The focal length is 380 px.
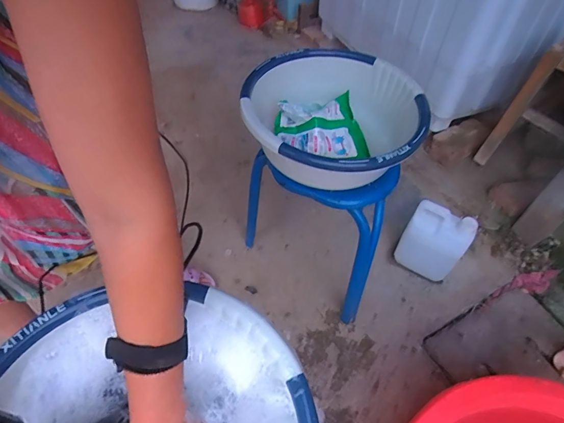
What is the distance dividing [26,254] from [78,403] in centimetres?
35.0

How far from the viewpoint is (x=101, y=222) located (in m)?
0.267

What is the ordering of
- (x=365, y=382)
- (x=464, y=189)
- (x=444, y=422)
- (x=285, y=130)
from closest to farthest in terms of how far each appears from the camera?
(x=444, y=422) < (x=285, y=130) < (x=365, y=382) < (x=464, y=189)

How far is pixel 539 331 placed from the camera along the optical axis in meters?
1.010

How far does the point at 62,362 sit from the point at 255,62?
1861mm

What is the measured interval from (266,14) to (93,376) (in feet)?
6.856

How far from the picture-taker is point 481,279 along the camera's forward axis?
1.085m

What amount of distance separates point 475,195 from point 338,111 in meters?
0.709

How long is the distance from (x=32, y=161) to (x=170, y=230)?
0.394 m

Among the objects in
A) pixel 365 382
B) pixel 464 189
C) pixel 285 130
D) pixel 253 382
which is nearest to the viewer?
pixel 253 382

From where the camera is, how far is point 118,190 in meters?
0.242

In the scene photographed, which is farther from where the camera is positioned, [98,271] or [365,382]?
[98,271]

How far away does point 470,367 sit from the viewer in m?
0.954

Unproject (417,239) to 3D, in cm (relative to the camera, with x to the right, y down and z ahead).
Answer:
(36.4, 7.6, 102.2)

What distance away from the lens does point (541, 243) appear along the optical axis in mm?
1132

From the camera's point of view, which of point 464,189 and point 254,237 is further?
point 464,189

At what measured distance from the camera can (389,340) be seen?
990mm

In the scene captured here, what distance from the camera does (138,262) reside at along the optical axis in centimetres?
27.6

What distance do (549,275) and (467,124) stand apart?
0.585 meters

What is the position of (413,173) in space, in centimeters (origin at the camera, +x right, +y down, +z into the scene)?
(45.8, -13.4, 132.5)

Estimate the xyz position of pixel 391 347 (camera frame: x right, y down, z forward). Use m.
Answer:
(0.284, 0.353, 0.983)

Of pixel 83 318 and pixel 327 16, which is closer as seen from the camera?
pixel 83 318

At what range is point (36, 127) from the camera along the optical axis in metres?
0.530
